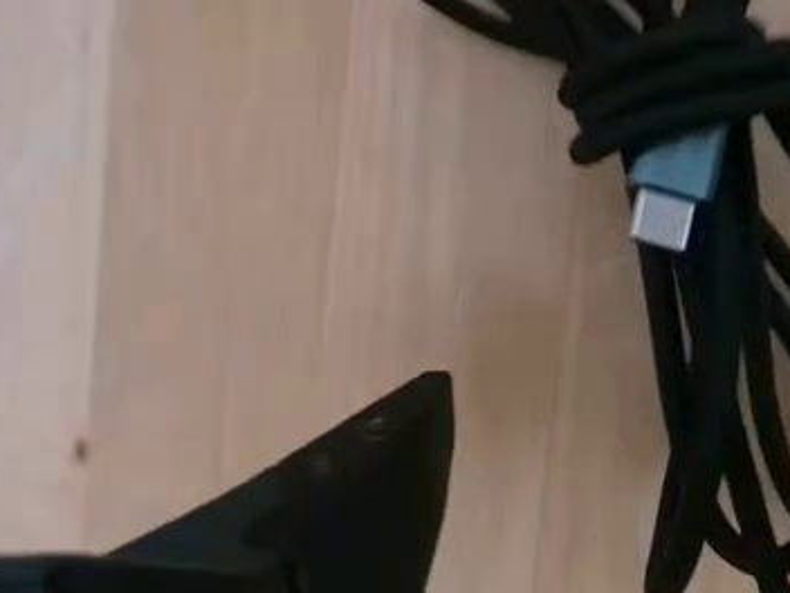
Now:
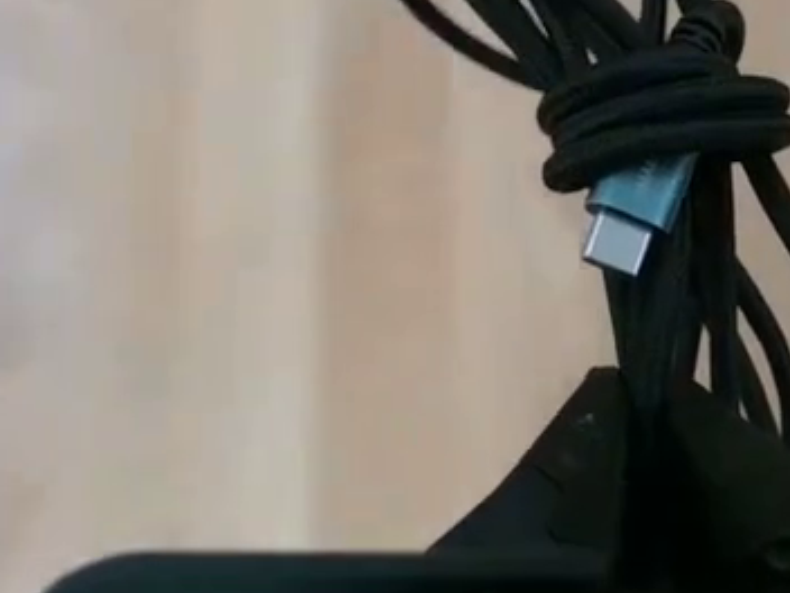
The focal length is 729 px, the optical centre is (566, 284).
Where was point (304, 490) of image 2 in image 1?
[84, 311]
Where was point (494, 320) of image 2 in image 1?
[417, 74]
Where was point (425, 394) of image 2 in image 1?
[289, 183]
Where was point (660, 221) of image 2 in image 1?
moved
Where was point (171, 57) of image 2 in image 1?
out of view
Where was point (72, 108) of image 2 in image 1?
out of view
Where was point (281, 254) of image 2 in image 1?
out of view
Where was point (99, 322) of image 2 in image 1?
out of view
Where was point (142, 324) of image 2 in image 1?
out of view
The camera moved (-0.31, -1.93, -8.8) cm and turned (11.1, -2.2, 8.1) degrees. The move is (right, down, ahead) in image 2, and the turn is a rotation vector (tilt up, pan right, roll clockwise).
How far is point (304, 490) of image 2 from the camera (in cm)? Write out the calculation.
In image 1: (84, 311)
Lens distortion: small
Without the rotation = (84, 311) rotated by (-11.1, 2.2, -8.1) degrees = (126, 520)
Disparity in x = 126 - 304 = -178 px
Pixels from centre = 126 - 566 = -440 px
Depth = (focal length * move right - pixels from centre * move ahead) / disparity = (729 * (-0.31) - (-440) * (-8.8)) / (-178) = (-225.99 - 3872) / (-178) = -4097.99 / (-178) = 23.0 cm
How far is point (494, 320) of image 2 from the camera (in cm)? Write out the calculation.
In image 1: (417, 74)
Lens distortion: small
Without the rotation = (417, 74) rotated by (-11.1, 2.2, -8.1) degrees = (433, 241)
Disparity in y = 241 - 320 = -79 px
Pixels from centre = 241 - 284 = -43 px
Depth = (focal length * move down - pixels from centre * move ahead) / disparity = (729 * (-1.93) - (-43) * (-8.8)) / (-79) = (-1406.97 - 378.4) / (-79) = -1785.37 / (-79) = 22.6 cm
